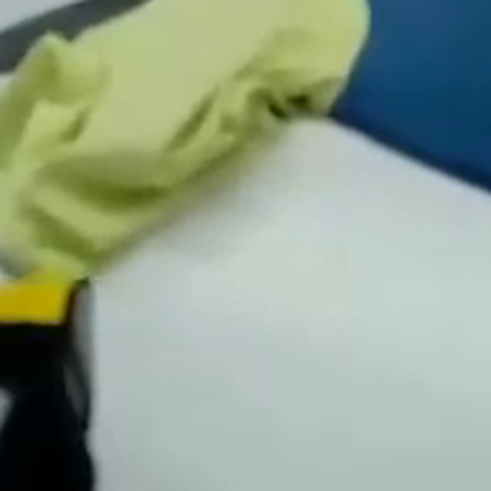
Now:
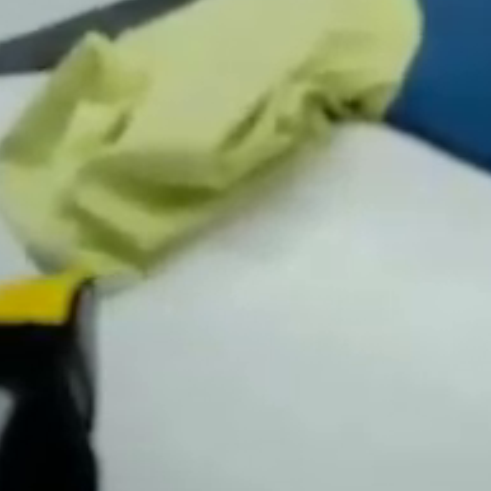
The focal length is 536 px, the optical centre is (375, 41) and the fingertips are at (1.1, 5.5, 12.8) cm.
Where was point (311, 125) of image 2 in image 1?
[257, 123]
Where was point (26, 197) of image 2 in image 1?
out of view
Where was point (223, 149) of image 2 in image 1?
[170, 149]
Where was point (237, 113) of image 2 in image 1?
[185, 112]
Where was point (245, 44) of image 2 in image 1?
[197, 42]
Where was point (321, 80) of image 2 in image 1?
[267, 77]
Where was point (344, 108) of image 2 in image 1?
[289, 104]
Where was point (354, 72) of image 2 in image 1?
[299, 69]
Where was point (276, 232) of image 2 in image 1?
[220, 231]
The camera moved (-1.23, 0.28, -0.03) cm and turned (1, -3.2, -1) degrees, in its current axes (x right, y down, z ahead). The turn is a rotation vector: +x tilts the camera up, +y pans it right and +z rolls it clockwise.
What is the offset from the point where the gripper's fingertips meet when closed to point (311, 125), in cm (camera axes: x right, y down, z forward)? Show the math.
Match in image 1: (257, 123)
Lens distortion: too large to triangulate
Depth by eye ≈ 26.2 cm
Right of the camera = (x - centre x) × depth / focal length = (311 - 375) × 26.2 / 536 = -3.1 cm
Down from the camera = (y - centre y) × depth / focal length = (125 - 41) × 26.2 / 536 = 4.1 cm
Offset = (right, down, depth) - fingertips = (-3.1, 4.1, 26.2) - (1.1, 5.5, 12.8) = (-4.2, -1.4, 13.4) cm
If I closed now, would that point be between the fingertips? no
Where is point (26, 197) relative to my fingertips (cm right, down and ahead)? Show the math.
Match in image 1: out of view, so can't triangulate
Depth by eye ≈ 26.6 cm
Right of the camera ≈ -21.3 cm
Down from the camera ≈ 9.5 cm
Offset = (right, down, depth) - fingertips = (-21.3, 9.5, 26.6) - (1.1, 5.5, 12.8) = (-22.4, 4.0, 13.8) cm
If I closed now, would that point be between the fingertips? no
